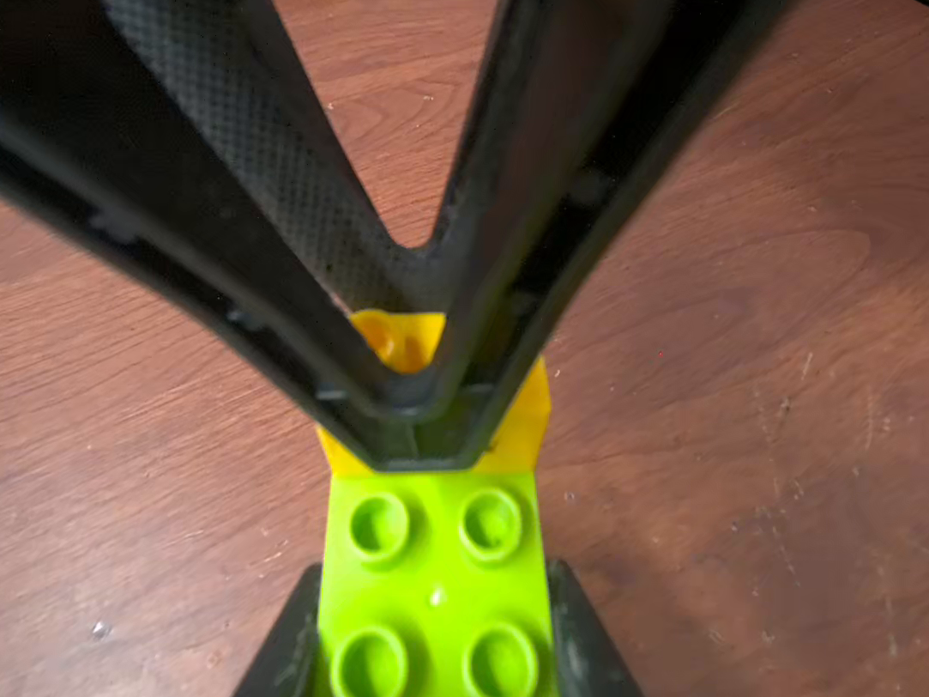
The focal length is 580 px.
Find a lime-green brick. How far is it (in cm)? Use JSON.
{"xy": [439, 595], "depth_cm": 8.1}
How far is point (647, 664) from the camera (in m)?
0.123
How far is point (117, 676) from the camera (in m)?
0.129
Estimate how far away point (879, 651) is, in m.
0.123
